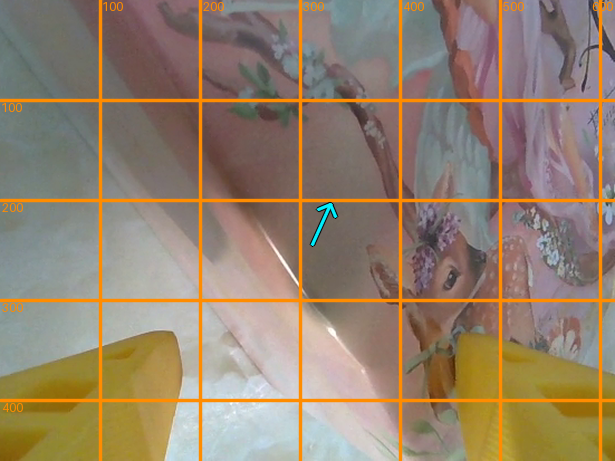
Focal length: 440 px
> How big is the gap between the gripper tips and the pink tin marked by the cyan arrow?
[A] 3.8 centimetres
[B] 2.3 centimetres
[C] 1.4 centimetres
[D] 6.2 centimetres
[A]
